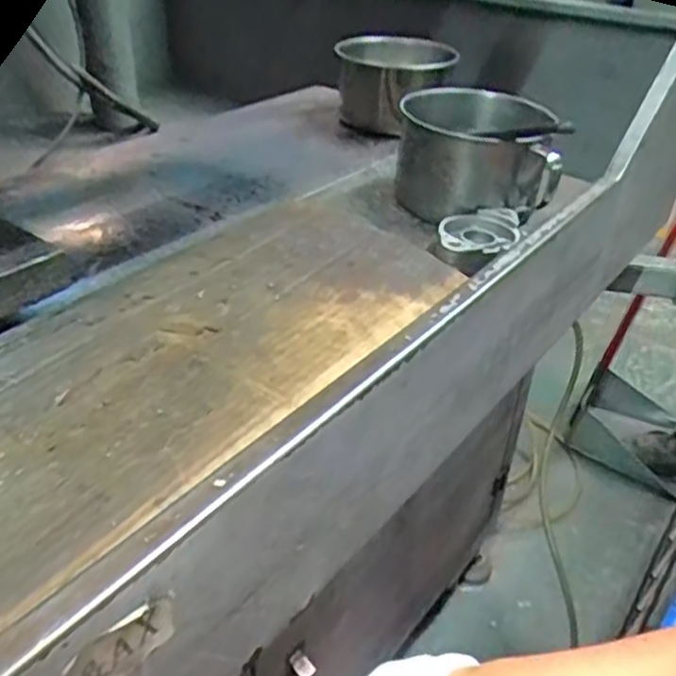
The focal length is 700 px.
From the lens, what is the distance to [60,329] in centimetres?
42.5

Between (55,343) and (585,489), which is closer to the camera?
(55,343)

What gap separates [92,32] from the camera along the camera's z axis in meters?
1.048

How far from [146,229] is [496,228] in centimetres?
29.7

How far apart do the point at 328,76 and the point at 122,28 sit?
0.329m

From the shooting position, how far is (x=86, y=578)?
0.277 m

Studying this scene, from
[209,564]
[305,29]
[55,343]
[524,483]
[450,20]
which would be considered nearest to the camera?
[209,564]

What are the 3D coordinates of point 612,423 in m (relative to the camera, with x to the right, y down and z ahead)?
(0.677, 0.211, 1.739)

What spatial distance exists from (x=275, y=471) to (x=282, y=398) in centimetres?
5.7

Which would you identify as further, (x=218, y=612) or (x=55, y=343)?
(x=55, y=343)

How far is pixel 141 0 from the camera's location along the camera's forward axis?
117.7cm

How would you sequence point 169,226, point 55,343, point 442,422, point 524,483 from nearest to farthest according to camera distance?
point 55,343 < point 442,422 < point 169,226 < point 524,483

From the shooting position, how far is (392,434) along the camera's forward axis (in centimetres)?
44.8

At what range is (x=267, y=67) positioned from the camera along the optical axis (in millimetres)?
1275

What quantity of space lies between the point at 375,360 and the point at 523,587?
1.042 m

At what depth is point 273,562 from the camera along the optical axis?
371 millimetres

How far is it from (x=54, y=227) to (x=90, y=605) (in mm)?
410

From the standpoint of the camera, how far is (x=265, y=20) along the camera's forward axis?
1.224m

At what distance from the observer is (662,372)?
6.755 feet

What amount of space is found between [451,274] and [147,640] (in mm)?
322

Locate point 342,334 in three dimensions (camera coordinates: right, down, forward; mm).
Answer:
(3, -2, 442)

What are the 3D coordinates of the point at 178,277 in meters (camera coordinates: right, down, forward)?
(-0.109, -0.042, 0.483)

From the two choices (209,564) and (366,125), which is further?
(366,125)
